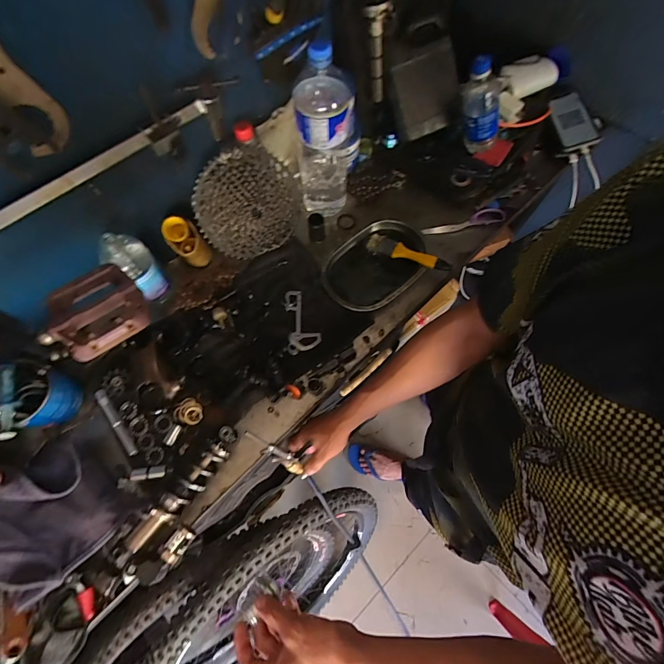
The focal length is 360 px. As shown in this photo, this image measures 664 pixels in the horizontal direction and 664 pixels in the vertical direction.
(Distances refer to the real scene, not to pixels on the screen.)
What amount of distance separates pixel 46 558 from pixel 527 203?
1020 mm

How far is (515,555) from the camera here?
29.0cm

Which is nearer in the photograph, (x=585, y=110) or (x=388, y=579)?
(x=585, y=110)

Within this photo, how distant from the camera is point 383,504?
1.342m

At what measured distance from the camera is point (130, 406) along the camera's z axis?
0.623 metres

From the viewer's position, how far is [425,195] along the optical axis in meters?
0.761

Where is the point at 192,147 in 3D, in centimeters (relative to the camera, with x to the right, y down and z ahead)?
(-22.6, -30.0, 58.8)

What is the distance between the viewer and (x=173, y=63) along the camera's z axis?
0.492 m

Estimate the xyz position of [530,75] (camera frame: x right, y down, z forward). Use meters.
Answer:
(0.408, -0.528, 0.746)

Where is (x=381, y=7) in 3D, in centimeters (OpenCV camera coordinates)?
(7.9, -51.6, 57.5)

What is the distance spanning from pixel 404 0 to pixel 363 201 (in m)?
0.334

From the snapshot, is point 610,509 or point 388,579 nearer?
point 610,509

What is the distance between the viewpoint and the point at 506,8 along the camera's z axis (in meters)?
0.763

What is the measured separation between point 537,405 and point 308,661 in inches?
14.68

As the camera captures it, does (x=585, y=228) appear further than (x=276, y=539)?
No

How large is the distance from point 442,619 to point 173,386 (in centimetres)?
121.3

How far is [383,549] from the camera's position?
50.55 inches

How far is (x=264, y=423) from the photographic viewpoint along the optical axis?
616 mm

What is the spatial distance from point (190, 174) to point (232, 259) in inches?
6.56

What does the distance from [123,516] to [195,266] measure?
0.445 m

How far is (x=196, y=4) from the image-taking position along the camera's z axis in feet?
1.540

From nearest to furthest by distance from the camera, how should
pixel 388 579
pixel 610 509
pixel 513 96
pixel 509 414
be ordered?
pixel 610 509, pixel 509 414, pixel 513 96, pixel 388 579

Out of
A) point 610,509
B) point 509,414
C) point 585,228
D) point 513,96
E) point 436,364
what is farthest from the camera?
point 513,96
